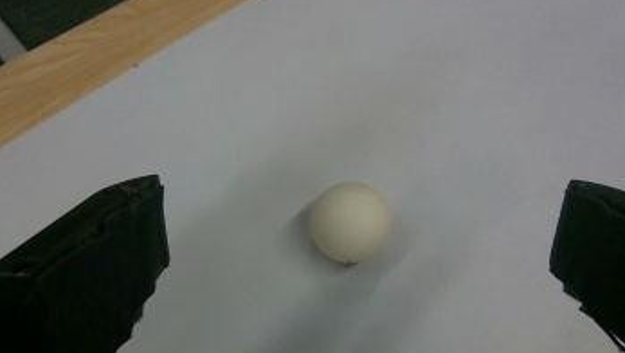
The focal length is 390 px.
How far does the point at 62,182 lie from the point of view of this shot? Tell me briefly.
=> Along the camera's viewing axis, the point at 62,182 is 230 millimeters out.
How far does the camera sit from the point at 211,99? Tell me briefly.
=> In this image, the depth of the point at 211,99 is roughly 261 millimeters.
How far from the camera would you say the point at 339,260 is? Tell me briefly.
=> In this image, the depth of the point at 339,260 is roughly 187 millimeters.
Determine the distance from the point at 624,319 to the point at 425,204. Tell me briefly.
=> Between the point at 624,319 and the point at 425,204, the distance is 160 millimeters.
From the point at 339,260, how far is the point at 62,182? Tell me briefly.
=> Taking depth into account, the point at 339,260 and the point at 62,182 are 169 millimeters apart.
